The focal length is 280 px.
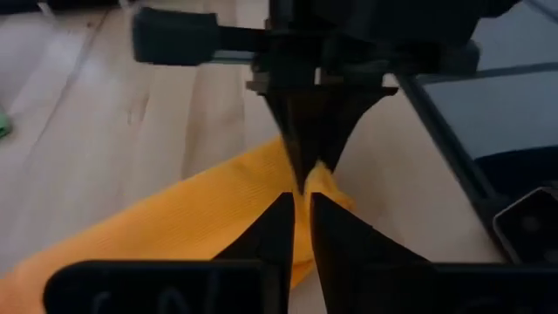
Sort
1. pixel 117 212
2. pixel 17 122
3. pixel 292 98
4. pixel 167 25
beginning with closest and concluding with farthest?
pixel 167 25, pixel 292 98, pixel 117 212, pixel 17 122

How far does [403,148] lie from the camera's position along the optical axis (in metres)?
0.219

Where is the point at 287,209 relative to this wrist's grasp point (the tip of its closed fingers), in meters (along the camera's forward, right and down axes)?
(-0.022, -0.008, -0.004)

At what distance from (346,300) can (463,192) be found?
0.167 meters

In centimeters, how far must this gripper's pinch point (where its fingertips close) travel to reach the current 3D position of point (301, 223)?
6.9

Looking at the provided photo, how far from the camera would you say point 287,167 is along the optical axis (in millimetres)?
198

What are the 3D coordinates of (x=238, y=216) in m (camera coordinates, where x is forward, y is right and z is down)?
(0.184, -0.028, 0.037)

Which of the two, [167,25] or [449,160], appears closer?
[167,25]

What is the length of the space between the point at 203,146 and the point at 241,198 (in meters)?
0.067

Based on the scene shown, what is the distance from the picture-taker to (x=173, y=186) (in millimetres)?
191

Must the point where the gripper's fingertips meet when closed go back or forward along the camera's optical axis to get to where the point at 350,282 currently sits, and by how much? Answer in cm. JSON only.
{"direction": "back", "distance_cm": 4.4}

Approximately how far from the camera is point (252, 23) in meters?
0.348

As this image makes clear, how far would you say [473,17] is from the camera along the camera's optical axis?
0.093 metres

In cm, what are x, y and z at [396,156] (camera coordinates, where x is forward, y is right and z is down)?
(21.5, 8.8, -0.2)

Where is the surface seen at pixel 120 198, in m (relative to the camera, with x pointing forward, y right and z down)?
(0.204, -0.117, 0.028)

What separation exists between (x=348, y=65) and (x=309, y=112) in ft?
0.101

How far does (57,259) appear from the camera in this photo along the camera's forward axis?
16.3 centimetres

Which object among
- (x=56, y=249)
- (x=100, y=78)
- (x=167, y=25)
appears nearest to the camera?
(x=167, y=25)

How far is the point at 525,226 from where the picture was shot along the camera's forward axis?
149 mm

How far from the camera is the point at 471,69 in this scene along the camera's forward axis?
0.509ft

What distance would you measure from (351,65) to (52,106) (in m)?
0.285

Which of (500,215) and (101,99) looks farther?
(101,99)

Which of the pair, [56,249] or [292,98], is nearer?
[292,98]

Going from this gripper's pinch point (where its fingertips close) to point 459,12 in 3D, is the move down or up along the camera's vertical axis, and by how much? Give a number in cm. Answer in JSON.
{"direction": "up", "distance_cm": 6.7}

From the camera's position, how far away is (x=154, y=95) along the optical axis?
272 mm

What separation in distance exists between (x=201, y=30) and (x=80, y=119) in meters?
0.208

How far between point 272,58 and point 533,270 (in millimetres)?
122
